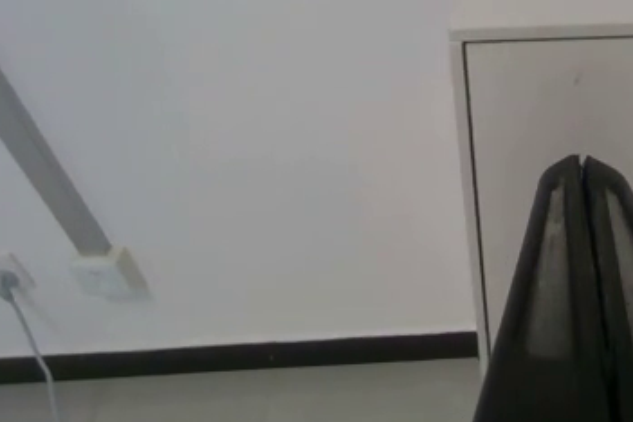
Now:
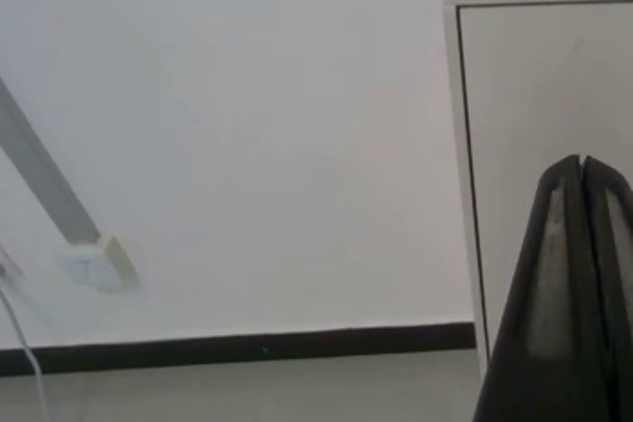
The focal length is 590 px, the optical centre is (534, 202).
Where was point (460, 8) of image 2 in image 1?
[466, 43]
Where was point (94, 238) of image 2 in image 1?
[106, 250]
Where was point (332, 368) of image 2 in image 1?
[337, 376]
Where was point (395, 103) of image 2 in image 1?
[401, 121]
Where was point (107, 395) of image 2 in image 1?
[116, 402]
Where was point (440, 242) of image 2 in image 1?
[444, 254]
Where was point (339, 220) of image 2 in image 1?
[345, 233]
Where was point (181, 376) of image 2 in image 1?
[188, 383]
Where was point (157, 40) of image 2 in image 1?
[171, 60]
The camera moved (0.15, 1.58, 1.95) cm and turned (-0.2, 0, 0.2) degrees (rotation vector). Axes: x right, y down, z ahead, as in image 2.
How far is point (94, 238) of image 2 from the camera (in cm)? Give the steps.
Match in image 1: (106, 250)
Lens distortion: too large to triangulate
Depth ≈ 79.3 cm
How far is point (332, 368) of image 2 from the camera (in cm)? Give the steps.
Match in image 1: (337, 376)
Lens distortion: small
Without the rotation = (337, 376) rotated by (0.2, 0, -0.2) degrees = (338, 374)
Parallax in x = 338 − 332 = 6 px, too small to triangulate
Depth ≈ 97.3 cm
